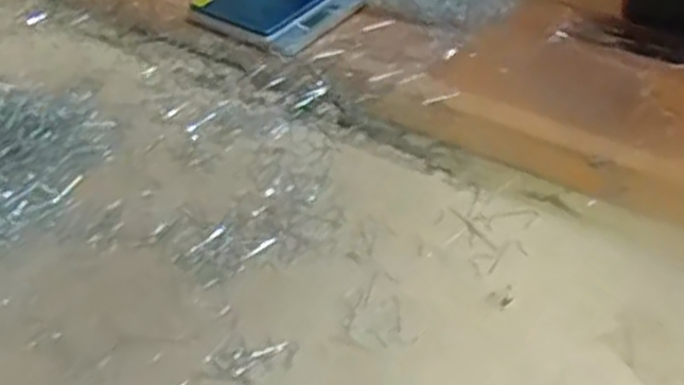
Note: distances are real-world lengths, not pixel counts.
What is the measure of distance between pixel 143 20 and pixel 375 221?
0.331m

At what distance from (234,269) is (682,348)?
25.3 cm

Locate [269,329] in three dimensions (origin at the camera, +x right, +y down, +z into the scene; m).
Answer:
(-0.039, 0.075, 0.462)

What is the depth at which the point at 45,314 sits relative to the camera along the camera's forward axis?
494 millimetres

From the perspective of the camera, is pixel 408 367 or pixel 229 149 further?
pixel 229 149

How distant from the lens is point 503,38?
2.108 ft

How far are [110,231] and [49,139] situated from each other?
0.378ft

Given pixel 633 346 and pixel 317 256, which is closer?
pixel 633 346

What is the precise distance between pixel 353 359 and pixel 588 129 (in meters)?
0.236

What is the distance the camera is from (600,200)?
20.00 inches

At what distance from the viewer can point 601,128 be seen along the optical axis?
555mm

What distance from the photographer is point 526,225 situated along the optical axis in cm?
49.8

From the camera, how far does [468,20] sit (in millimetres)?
659

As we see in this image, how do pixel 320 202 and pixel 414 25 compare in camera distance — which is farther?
pixel 414 25

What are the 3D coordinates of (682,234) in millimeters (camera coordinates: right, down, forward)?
(201, 25, 480)

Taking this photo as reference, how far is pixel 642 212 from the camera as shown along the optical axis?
496 millimetres

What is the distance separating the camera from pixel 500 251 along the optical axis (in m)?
0.487

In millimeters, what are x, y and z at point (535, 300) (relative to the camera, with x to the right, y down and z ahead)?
(107, 60, 454)

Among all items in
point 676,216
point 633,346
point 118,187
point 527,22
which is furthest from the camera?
point 527,22

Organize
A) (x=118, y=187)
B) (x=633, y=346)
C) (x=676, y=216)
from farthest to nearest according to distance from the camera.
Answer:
(x=118, y=187)
(x=676, y=216)
(x=633, y=346)

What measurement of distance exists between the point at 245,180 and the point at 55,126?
0.159 m

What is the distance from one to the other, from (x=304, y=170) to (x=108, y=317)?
0.159 metres

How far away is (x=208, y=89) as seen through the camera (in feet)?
2.120
